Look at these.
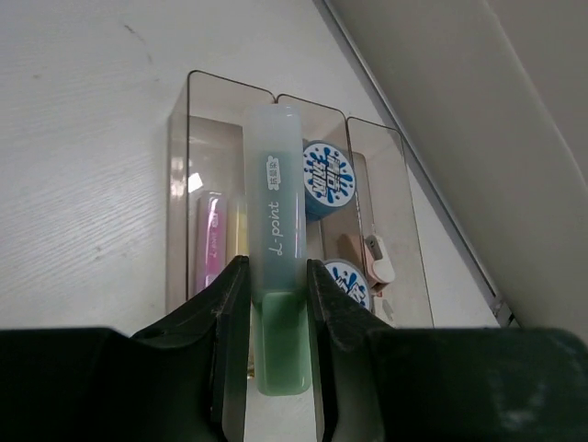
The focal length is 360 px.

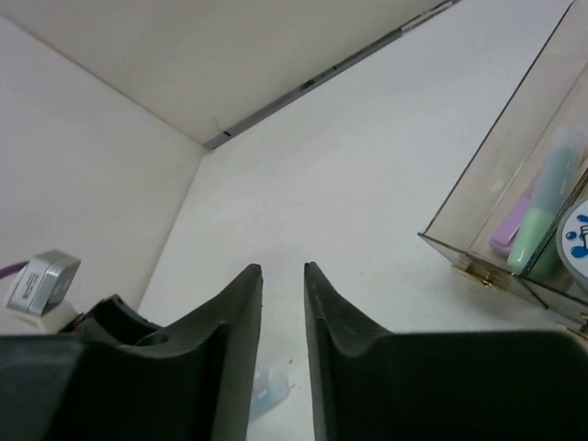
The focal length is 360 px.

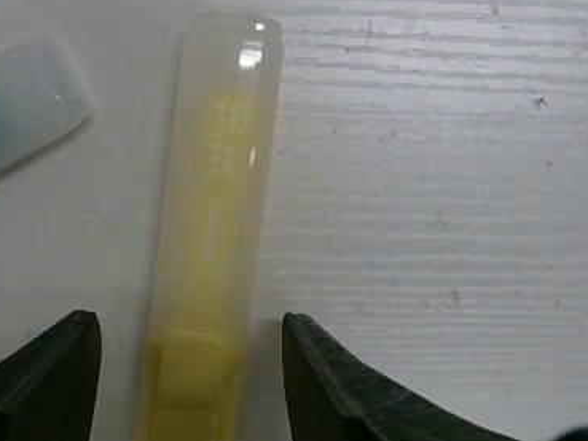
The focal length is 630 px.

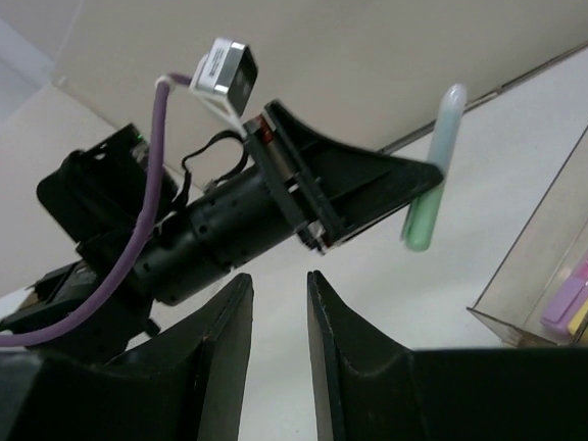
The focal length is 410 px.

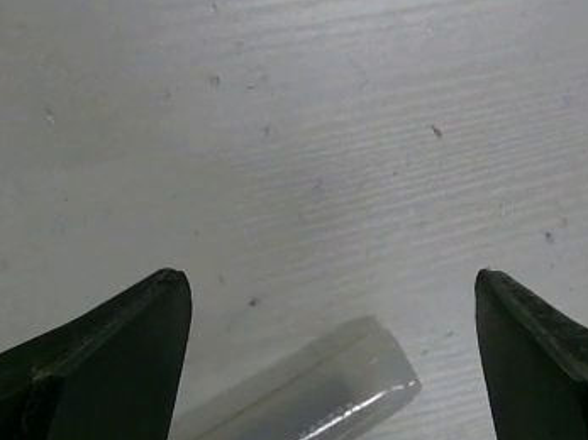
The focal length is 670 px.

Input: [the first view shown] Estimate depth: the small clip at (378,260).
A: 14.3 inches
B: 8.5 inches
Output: A
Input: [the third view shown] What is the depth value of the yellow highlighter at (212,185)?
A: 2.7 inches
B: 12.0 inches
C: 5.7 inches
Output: C
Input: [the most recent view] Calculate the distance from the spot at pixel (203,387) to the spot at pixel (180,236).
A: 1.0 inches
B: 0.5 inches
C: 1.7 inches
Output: C
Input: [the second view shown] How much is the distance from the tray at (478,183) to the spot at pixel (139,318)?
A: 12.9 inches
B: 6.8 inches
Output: A
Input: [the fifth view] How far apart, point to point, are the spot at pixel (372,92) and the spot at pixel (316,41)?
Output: 0.9 inches.
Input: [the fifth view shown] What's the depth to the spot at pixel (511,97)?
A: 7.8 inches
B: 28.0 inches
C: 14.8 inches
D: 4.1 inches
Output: A
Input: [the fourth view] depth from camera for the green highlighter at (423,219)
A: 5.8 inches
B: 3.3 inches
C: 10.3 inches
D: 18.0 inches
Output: C
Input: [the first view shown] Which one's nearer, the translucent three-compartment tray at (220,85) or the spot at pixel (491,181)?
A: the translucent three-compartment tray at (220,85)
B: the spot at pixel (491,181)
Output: A
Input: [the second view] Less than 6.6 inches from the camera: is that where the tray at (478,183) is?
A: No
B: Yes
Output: A
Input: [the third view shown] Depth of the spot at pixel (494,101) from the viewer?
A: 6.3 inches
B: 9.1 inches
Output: A
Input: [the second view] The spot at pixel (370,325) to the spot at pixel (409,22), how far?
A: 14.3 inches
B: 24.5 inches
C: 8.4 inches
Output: B
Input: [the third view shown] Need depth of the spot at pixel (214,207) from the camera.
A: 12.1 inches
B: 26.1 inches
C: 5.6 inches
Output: C
